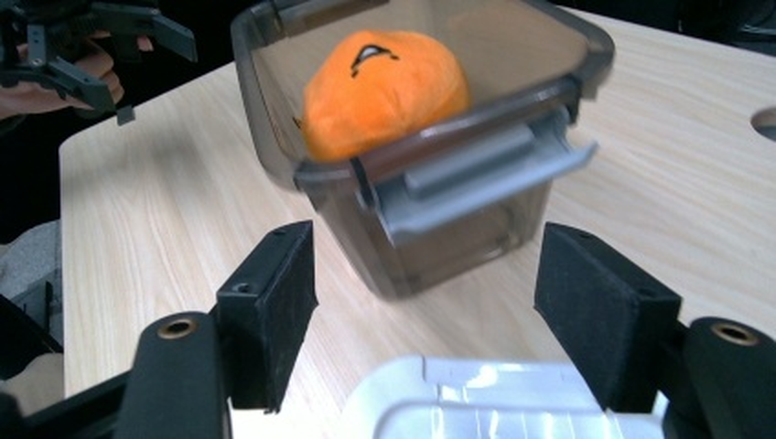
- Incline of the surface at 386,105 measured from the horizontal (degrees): 39 degrees
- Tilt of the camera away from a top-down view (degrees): 44 degrees
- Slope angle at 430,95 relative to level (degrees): 47 degrees
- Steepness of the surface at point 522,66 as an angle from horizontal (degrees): 86 degrees
